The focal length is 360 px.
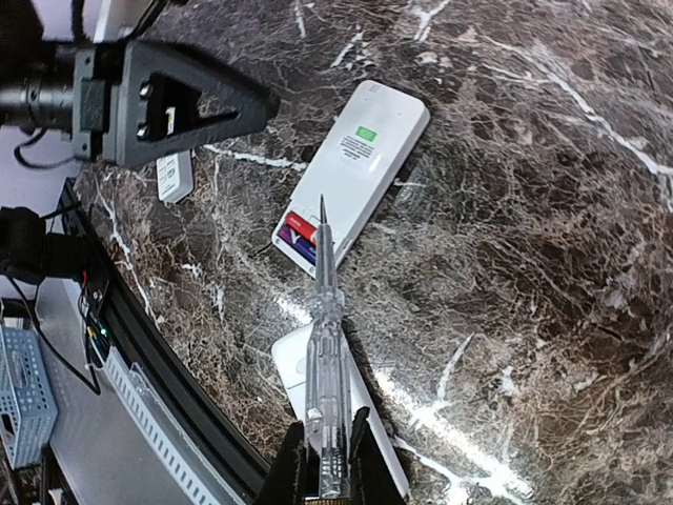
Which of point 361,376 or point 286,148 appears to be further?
point 286,148

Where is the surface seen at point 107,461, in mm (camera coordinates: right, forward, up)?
(-308, 384, -293)

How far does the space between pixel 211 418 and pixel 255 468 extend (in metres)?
0.061

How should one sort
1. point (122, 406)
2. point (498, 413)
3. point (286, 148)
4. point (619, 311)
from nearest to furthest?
point (619, 311)
point (498, 413)
point (286, 148)
point (122, 406)

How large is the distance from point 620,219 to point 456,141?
0.374 ft

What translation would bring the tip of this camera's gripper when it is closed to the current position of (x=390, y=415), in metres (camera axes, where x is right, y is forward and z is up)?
(0.041, 0.122, -0.053)

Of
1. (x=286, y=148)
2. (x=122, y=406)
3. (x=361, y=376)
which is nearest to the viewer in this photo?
(x=361, y=376)

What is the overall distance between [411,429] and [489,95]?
0.728ft

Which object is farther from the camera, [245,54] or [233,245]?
[245,54]

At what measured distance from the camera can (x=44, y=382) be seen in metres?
0.499

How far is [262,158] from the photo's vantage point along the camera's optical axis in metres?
0.291

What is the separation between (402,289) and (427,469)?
0.394 ft

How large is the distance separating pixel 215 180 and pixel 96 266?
0.236 metres

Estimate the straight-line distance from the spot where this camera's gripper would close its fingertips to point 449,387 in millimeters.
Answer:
133

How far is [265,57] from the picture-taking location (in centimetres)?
30.7

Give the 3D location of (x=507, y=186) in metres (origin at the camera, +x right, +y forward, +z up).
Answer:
(0.108, 0.195, 0.040)

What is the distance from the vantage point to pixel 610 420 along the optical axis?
0.483ft

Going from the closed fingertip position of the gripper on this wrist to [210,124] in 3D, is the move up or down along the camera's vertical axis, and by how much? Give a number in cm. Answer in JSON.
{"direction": "up", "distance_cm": 11.8}

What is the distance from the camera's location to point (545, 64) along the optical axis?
0.185 metres

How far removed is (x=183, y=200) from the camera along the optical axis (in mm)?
339

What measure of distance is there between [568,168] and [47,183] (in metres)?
0.742

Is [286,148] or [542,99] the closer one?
[542,99]

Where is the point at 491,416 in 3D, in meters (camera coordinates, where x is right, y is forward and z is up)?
(0.098, 0.184, -0.097)

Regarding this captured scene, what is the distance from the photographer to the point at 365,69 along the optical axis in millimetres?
252

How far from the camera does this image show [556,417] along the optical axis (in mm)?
164

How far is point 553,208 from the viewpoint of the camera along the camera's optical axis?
7.08 inches

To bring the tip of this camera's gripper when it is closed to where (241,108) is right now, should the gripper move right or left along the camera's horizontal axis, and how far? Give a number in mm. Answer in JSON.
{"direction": "left", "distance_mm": 43}
